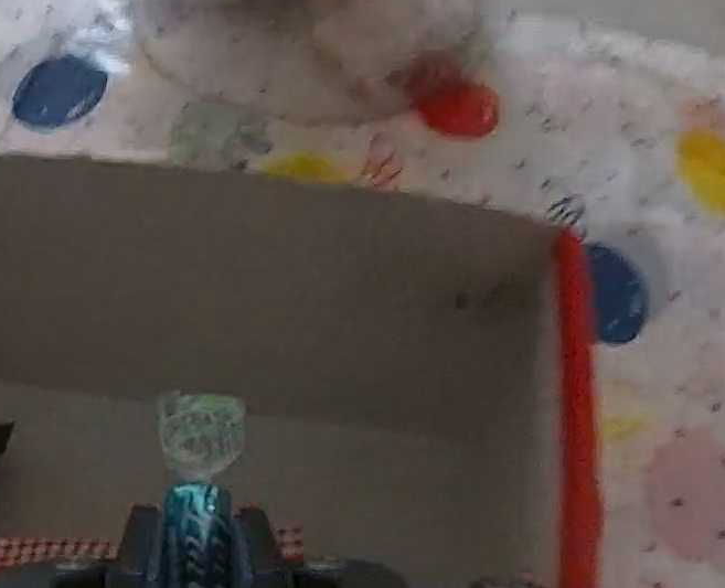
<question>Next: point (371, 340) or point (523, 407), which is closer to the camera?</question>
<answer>Point (523, 407).</answer>
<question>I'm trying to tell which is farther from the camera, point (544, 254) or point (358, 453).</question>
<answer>Point (358, 453).</answer>
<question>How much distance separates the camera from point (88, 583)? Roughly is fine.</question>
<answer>9cm.</answer>
